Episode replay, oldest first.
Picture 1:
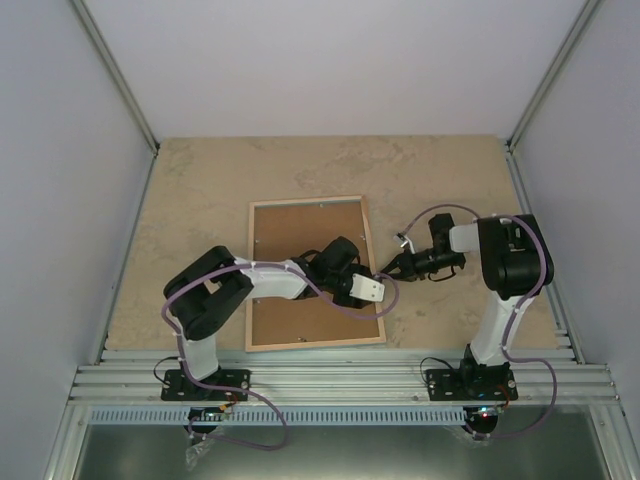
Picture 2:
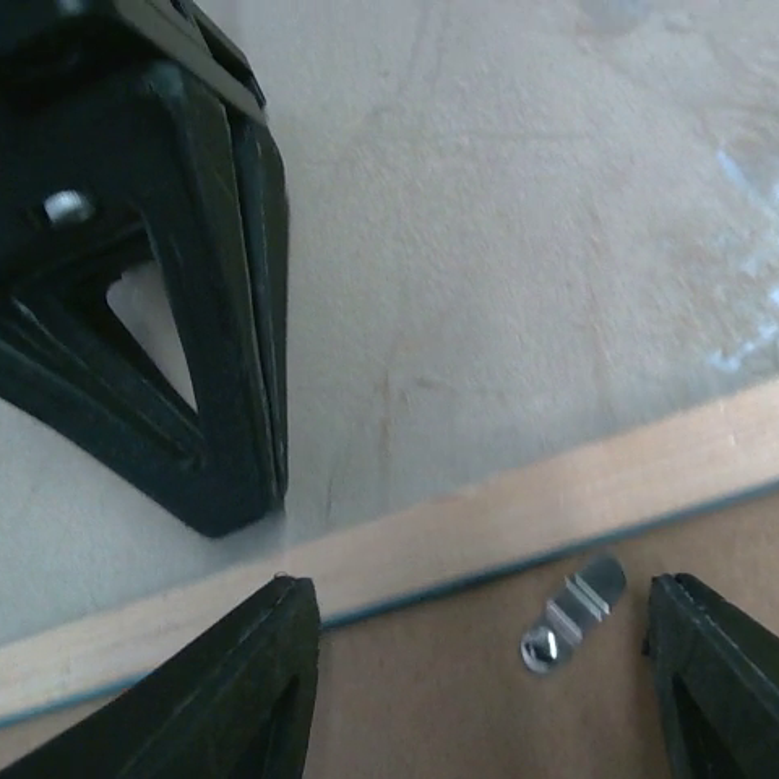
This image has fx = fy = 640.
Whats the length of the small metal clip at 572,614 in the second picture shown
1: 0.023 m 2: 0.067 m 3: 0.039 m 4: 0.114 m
1
